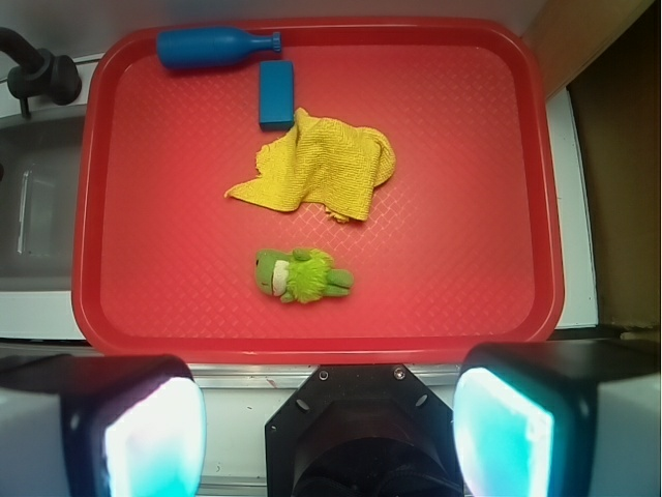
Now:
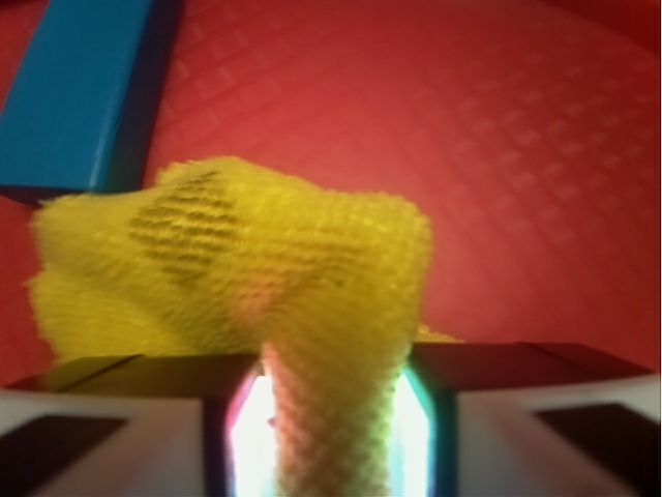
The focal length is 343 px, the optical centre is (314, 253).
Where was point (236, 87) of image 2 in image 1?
[316, 85]
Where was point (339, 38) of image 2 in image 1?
[343, 64]
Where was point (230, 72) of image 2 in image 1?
[313, 81]
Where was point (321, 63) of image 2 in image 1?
[339, 73]
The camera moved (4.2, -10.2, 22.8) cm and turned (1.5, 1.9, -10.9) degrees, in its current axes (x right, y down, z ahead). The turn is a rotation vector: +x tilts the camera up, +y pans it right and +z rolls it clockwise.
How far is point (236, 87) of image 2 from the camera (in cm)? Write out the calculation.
Same point in image 1: (316, 85)
Lens distortion: small
Without the rotation = (316, 85) rotated by (-1.5, -1.9, 10.9) degrees = (335, 98)
Disparity in x = 335 - 236 = 99 px
Pixels from centre = 335 - 314 = 21 px
Depth = (focal length * move right - pixels from centre * move ahead) / disparity = (343 * 4.2 - 21 * 22.8) / 99 = (1440.6 - 478.8) / 99 = 961.8 / 99 = 9.7 cm
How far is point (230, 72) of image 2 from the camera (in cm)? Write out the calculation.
Same point in image 1: (313, 81)
Lens distortion: small
Without the rotation = (313, 81) rotated by (-1.5, -1.9, 10.9) degrees = (333, 94)
Disparity in x = 333 - 230 = 103 px
Pixels from centre = 333 - 314 = 19 px
Depth = (focal length * move right - pixels from centre * move ahead) / disparity = (343 * 4.2 - 19 * 22.8) / 103 = (1440.6 - 433.2) / 103 = 1007.4 / 103 = 9.8 cm
